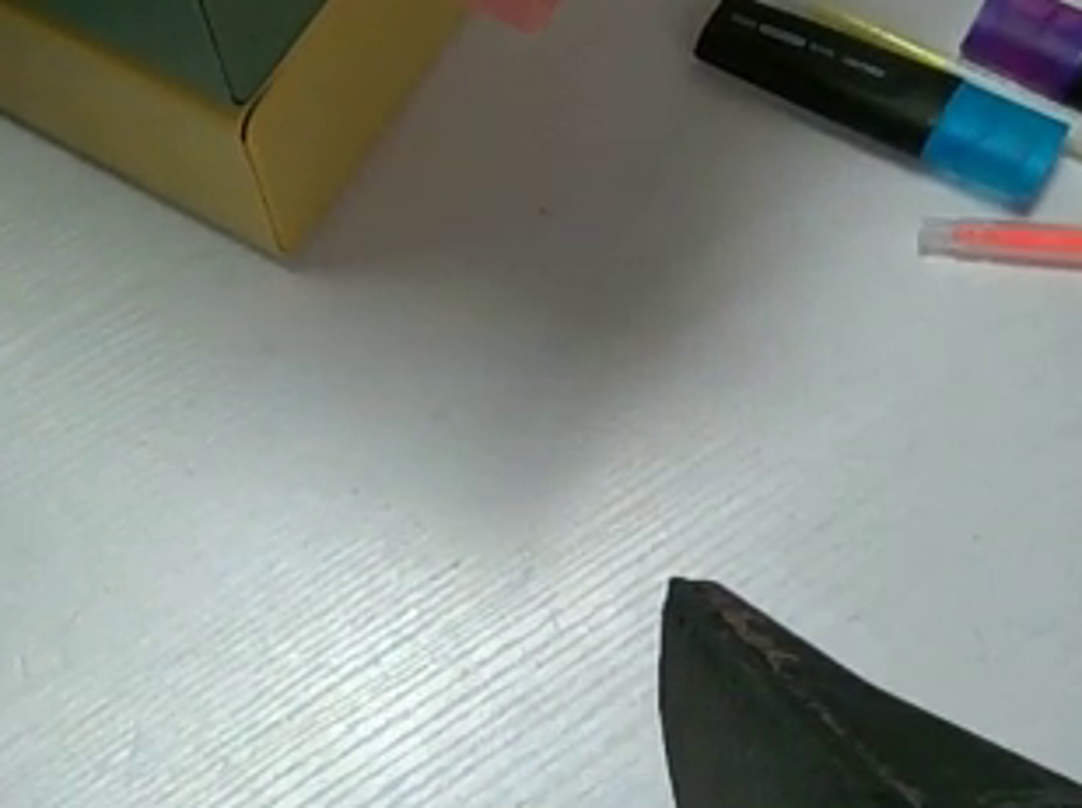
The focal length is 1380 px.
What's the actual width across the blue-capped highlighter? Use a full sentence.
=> To fit around the blue-capped highlighter, the fingers should spread 2.5 centimeters.
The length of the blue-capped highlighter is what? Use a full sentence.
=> The object referred to as the blue-capped highlighter is roughly 10.5 centimeters long.
